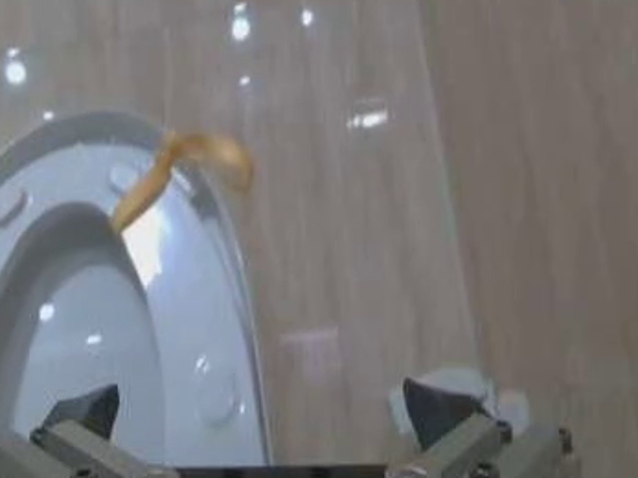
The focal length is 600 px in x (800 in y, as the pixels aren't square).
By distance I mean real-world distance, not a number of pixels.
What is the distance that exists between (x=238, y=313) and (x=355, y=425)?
1.239ft

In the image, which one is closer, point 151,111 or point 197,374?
point 197,374

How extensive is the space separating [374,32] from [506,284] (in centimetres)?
39.1

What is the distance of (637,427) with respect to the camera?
0.518 m

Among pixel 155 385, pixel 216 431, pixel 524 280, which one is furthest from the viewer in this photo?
pixel 524 280

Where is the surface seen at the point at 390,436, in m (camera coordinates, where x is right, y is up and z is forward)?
(0.097, -0.208, 0.858)

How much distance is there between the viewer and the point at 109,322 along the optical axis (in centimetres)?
60.0

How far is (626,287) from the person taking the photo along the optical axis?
513 millimetres

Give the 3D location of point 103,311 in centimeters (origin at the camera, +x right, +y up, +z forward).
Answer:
(-22.8, -5.8, 60.4)

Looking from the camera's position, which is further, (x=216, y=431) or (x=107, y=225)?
(x=107, y=225)

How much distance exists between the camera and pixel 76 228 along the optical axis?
2.005 feet

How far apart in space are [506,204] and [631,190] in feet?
0.802

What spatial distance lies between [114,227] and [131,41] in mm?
446

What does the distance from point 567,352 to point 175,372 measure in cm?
38.3

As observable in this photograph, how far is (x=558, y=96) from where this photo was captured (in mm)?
586

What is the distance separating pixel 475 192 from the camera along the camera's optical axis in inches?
32.67

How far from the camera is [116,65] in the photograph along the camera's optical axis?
94.2 centimetres

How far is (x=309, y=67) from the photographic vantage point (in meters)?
0.962

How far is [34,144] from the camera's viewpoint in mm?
649

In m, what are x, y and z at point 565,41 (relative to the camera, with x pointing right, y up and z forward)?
(0.217, 0.133, 0.560)

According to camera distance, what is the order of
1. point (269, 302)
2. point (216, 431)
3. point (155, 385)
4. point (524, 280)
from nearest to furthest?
1. point (216, 431)
2. point (155, 385)
3. point (524, 280)
4. point (269, 302)

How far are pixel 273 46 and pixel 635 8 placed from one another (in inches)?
23.62
